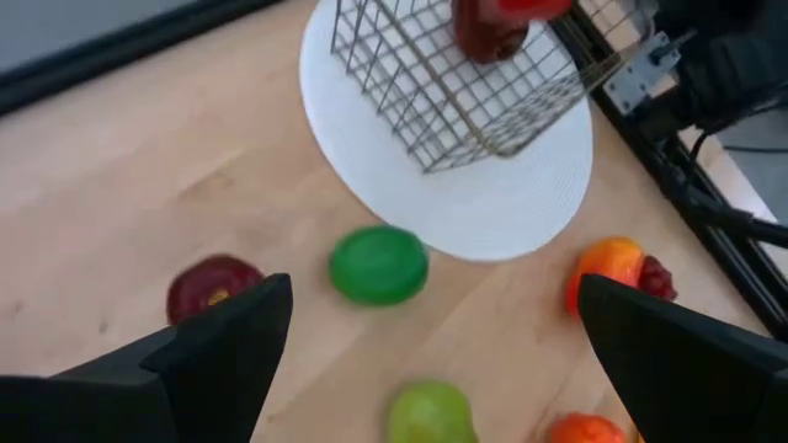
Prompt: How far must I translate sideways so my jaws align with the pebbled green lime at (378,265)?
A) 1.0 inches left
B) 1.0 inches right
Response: A

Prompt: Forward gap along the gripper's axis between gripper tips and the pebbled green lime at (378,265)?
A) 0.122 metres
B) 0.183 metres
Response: B

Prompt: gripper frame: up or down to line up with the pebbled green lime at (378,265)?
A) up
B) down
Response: B

